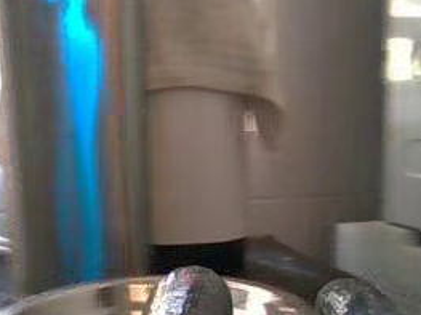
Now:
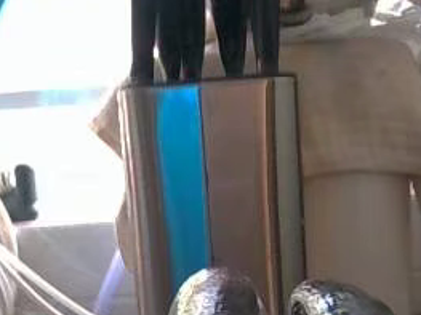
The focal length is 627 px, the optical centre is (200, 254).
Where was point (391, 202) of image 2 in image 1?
[227, 119]
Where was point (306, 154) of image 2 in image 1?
[154, 69]
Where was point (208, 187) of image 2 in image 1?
[61, 78]
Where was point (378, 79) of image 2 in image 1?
[217, 11]
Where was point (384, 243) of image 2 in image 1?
[223, 155]
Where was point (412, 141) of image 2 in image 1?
[244, 65]
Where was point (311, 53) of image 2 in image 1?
out of view
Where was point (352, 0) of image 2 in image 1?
out of view
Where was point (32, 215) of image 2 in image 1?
out of view
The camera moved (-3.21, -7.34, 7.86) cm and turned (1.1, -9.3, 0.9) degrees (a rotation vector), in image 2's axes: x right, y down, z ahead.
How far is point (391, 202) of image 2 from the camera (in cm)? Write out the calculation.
Same point in image 1: (227, 119)
Lens distortion: small
Without the rotation = (227, 119) rotated by (-1.1, 9.3, -0.9) degrees = (328, 128)
Parallax in y = 128 - 202 = -74 px
Pixels from centre = 128 - 254 = -126 px
Depth = (focal length * move down - pixels from centre * move ahead) / parallax = (627 * (-7.34) - (-126) * 7.86) / (-74) = (-4602.18 - (-990.36)) / (-74) = -3611.82 / (-74) = 48.8 cm
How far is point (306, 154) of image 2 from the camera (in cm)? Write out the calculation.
Same point in image 1: (154, 69)
Lens distortion: small
Without the rotation = (154, 69) rotated by (-1.1, 9.3, -0.9) degrees = (253, 82)
Parallax in y = 82 - 154 = -72 px
Pixels from centre = 82 - 254 = -172 px
Depth = (focal length * move down - pixels from centre * move ahead) / parallax = (627 * (-7.34) - (-172) * 7.86) / (-72) = (-4602.18 - (-1351.92)) / (-72) = -3250.26 / (-72) = 45.1 cm
